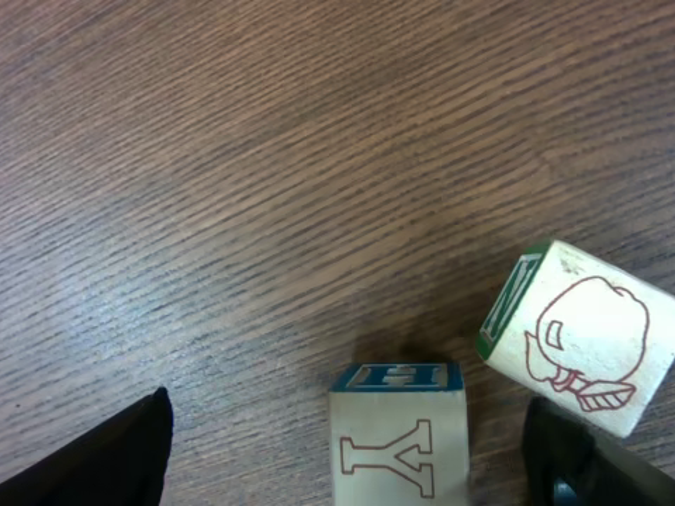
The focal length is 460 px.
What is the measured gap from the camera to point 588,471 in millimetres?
69

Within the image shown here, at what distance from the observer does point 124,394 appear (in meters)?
0.143

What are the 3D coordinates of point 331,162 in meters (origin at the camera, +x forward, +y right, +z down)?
(0.130, -0.002, -0.026)

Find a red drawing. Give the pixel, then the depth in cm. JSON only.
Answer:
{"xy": [587, 338], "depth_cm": 8.8}

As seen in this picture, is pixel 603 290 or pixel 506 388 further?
pixel 506 388

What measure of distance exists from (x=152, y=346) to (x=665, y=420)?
0.143m

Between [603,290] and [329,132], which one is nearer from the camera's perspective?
[603,290]

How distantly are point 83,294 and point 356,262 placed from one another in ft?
0.290

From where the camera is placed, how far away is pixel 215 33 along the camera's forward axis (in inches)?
5.44

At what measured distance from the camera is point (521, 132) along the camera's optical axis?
12.0 centimetres

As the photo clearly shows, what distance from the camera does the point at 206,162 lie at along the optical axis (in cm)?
13.8

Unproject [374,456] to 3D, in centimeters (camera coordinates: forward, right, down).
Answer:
(9.6, 0.8, 4.3)

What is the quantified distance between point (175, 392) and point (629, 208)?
0.450 feet

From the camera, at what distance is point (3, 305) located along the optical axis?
0.152 m

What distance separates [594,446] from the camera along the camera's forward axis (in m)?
0.069

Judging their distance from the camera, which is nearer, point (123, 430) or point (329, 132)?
point (123, 430)

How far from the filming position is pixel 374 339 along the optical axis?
0.416 ft

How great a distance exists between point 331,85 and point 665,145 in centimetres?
8.9
